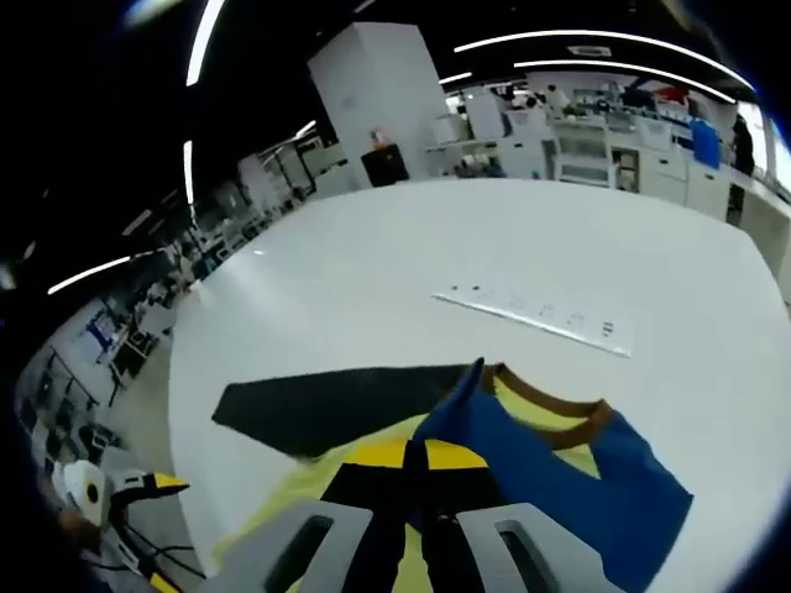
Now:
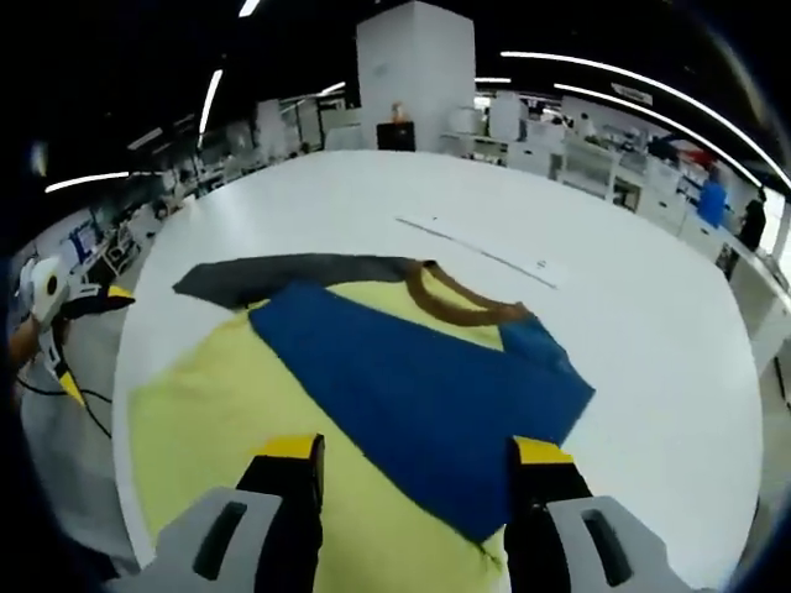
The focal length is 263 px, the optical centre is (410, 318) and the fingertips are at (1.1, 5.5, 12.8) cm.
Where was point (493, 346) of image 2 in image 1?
[590, 472]
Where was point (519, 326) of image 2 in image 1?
[608, 436]
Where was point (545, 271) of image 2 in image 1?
[613, 337]
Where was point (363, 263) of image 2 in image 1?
[425, 382]
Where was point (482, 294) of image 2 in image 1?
[561, 397]
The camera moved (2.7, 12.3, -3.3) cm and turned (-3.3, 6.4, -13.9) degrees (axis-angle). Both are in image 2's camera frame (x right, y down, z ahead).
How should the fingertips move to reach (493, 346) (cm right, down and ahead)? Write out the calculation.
Same point in image 1: (590, 472)
Lens distortion: too large to triangulate
Depth by eye ≈ 21.7 cm
Right of the camera ≈ 7.1 cm
Down from the camera ≈ 2.4 cm
Offset = (right, down, depth) − fingertips = (7.1, 2.4, 21.7) − (1.1, 5.5, 12.8) = (6.0, -3.1, 8.9) cm
Between the fingers? no
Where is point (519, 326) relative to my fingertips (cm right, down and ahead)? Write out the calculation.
Same point in image 1: (608, 436)
Lens distortion: too large to triangulate
Depth by eye ≈ 22.7 cm
Right of the camera ≈ 10.0 cm
Down from the camera ≈ 0.8 cm
Offset = (right, down, depth) − fingertips = (10.0, 0.8, 22.7) − (1.1, 5.5, 12.8) = (8.9, -4.7, 9.9) cm
Between the fingers? no
